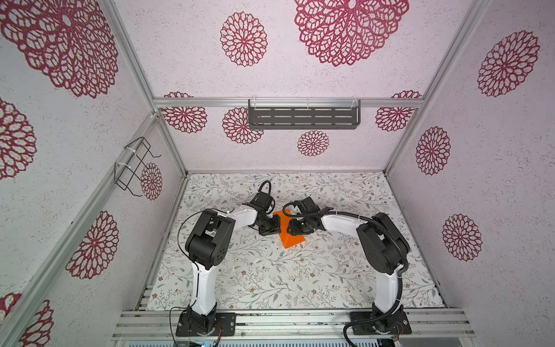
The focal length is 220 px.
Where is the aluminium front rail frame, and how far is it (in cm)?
(150, 324), 77.0 cm
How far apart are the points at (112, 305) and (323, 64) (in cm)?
116.5
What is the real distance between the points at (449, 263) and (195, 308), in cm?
94.9
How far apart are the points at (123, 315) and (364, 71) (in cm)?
131.4
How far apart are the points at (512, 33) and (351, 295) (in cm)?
95.7
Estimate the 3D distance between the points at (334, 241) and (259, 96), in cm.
72.2
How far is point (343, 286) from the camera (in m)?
0.84
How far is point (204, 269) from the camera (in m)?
0.56
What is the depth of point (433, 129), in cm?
93.2
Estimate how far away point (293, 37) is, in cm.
77.5
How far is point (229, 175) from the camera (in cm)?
122.5
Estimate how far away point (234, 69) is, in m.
0.86
